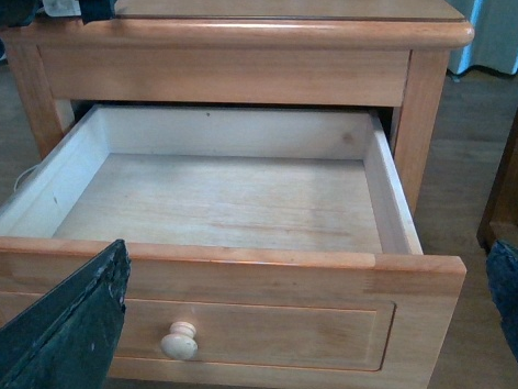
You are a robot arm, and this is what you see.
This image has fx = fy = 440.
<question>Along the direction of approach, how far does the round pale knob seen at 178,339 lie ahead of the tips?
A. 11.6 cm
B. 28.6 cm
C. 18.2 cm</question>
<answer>A. 11.6 cm</answer>
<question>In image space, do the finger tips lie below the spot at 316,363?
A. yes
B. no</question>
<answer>B. no</answer>
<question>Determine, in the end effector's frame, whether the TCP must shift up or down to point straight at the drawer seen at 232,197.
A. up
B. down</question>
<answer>B. down</answer>
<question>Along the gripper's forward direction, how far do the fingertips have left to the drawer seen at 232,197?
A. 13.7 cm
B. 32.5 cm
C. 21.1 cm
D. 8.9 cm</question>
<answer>B. 32.5 cm</answer>
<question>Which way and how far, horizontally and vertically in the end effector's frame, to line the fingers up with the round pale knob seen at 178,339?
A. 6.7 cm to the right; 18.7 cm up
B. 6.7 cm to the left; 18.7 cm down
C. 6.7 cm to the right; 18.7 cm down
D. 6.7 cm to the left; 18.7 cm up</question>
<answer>B. 6.7 cm to the left; 18.7 cm down</answer>
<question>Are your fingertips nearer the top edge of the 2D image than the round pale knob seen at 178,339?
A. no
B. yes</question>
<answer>B. yes</answer>
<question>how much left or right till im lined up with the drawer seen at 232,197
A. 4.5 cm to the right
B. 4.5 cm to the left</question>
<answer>B. 4.5 cm to the left</answer>
